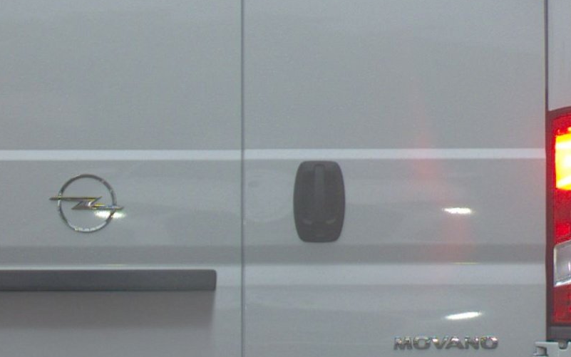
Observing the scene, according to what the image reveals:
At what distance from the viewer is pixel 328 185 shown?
22.0 ft

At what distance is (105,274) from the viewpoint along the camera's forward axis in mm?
6728

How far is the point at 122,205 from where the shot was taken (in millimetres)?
6695

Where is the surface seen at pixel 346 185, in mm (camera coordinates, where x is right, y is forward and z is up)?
(167, 6705, -19)

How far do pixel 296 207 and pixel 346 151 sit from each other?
20 centimetres

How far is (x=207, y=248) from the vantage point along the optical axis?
6.72m

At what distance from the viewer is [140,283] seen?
22.0ft

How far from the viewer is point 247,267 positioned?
669cm

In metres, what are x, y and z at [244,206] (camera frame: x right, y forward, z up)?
(-0.11, 6.69, -0.08)

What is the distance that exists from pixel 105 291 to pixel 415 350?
864mm

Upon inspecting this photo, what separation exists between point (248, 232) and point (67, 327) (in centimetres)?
56

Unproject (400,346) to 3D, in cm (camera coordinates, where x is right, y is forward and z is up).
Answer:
(32, 670, -46)

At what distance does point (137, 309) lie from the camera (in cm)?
667

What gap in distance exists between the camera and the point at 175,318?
673 centimetres

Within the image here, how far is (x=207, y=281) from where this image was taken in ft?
22.1
